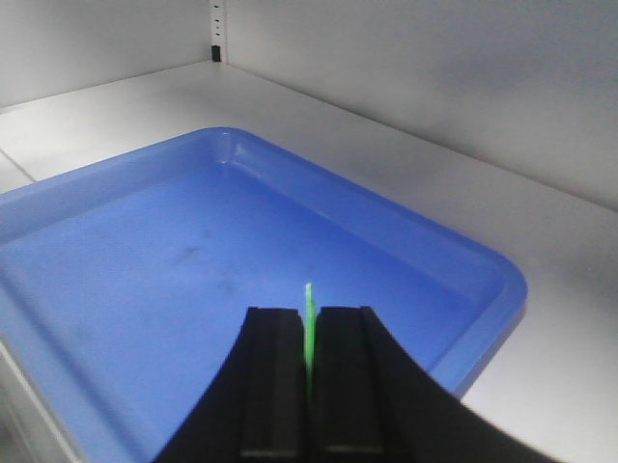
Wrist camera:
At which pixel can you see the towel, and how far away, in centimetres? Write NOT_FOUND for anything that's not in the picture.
NOT_FOUND

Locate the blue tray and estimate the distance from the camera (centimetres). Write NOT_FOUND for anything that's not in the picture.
column 502, row 282, 30cm

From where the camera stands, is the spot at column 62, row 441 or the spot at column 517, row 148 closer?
spot at column 62, row 441

